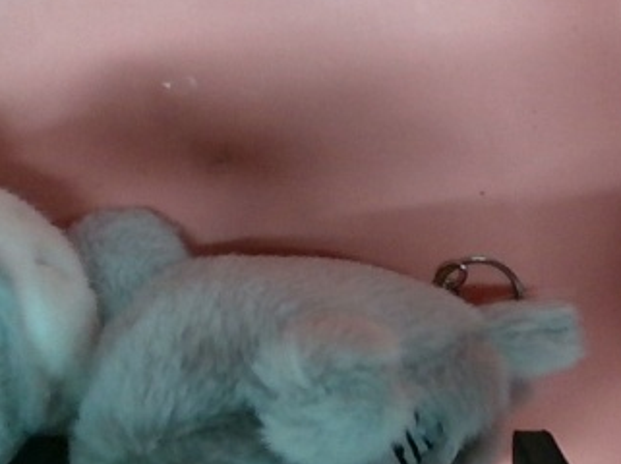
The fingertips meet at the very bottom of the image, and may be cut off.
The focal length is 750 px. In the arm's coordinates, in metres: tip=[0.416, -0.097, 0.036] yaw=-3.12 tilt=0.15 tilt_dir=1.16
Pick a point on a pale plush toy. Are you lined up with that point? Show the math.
Pale plush toy: at (287, 422)
Going straight down, the gripper lands at: (291, 447)
Error right in the image ≈ 0.004 m
Error up in the image ≈ 0.027 m
Image right, in the arm's axes = (cos(yaw), sin(yaw)) = (cos(-3.12), sin(-3.12)) = (-1.000, -0.022)
Image up, in the arm's axes = (-sin(yaw), cos(yaw)) = (0.022, -1.000)
Move = error right · image right + error up · image up = 0.004 · (-1.000, -0.022) + 0.027 · (0.022, -1.000) = (-0.003, -0.027) m
Target = tip + move = (0.416, -0.097) + (-0.003, -0.027) = (0.413, -0.124) m
Length of the move = √((-0.003)² + (-0.027)²) = 0.027 m
Lined up (within 0.02 m)? 0.027 ≥ 0.02, so no
